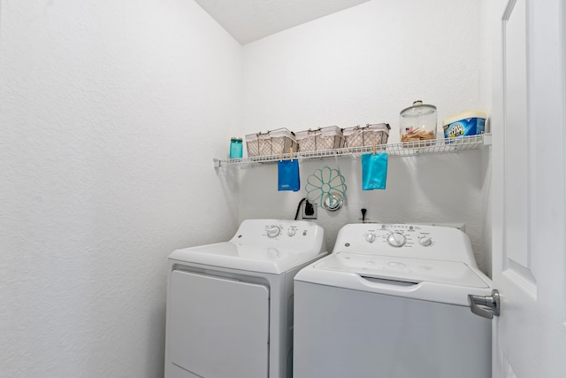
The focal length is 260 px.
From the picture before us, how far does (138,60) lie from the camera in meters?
1.35

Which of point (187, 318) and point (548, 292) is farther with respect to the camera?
point (187, 318)

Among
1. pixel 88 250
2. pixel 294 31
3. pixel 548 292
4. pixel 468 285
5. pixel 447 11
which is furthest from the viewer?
pixel 294 31

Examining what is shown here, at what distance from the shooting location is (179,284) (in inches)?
49.5

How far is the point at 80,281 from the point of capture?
3.58 ft

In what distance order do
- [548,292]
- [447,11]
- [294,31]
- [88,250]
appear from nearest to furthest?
1. [548,292]
2. [88,250]
3. [447,11]
4. [294,31]

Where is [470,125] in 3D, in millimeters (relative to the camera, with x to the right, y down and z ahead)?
(863, -292, 1175)

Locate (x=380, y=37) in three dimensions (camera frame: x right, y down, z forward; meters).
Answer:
(0.64, -0.99, 1.67)

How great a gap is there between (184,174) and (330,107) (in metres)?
1.09

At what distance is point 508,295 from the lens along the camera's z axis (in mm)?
562

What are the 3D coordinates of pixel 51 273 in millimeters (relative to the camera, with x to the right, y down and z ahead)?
(-909, 334, 1006)

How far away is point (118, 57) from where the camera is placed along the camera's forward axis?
1258 mm

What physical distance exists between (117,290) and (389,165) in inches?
64.4

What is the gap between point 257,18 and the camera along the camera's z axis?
6.16ft

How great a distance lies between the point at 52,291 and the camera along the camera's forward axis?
101cm

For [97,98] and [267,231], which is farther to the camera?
[267,231]

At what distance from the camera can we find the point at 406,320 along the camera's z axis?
32.3 inches

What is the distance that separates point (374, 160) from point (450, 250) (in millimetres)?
559

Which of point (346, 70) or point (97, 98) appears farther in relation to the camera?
point (346, 70)

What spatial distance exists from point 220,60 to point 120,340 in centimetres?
188

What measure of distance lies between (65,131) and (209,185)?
0.86 m

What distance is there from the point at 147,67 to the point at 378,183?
4.61ft

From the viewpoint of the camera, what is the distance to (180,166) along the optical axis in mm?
1584
